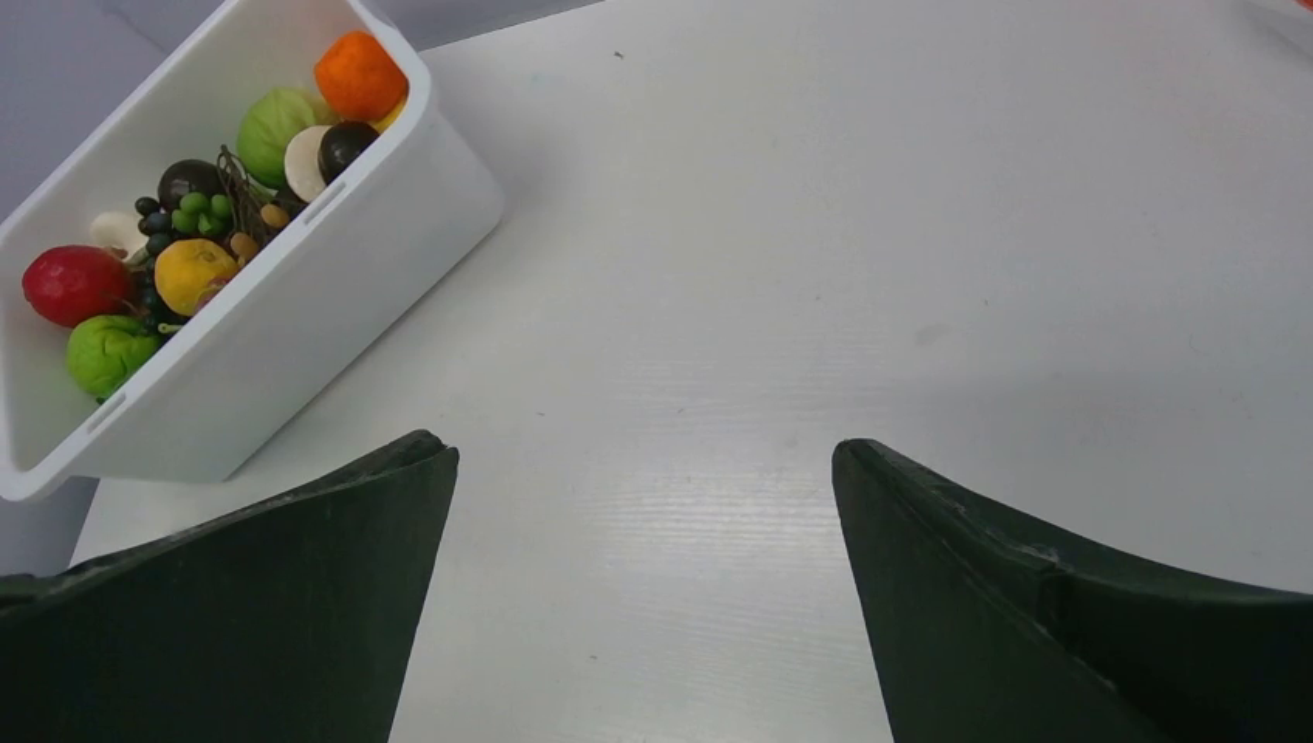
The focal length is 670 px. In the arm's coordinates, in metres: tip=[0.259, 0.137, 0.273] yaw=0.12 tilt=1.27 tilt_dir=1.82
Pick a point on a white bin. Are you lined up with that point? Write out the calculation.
White bin: at (407, 209)
Spot straight below the gripper: (828, 561)
Gap right in the image ≈ -0.264 m
Gap up in the image ≈ 0.244 m
Image right, in the arm's axes = (cos(yaw), sin(yaw)) = (cos(0.12), sin(0.12)) = (0.993, 0.120)
Image up, in the arm's axes = (-sin(yaw), cos(yaw)) = (-0.120, 0.993)
Move = gap right · image right + gap up · image up = -0.264 · (0.993, 0.120) + 0.244 · (-0.120, 0.993) = (-0.291, 0.211) m
Goal = tip + move = (0.259, 0.137) + (-0.291, 0.211) = (-0.032, 0.348) m
Length of the move = √((-0.291)² + 0.211²) = 0.359 m
Lined up (within 0.02 m)? 0.359 ≥ 0.02, so no
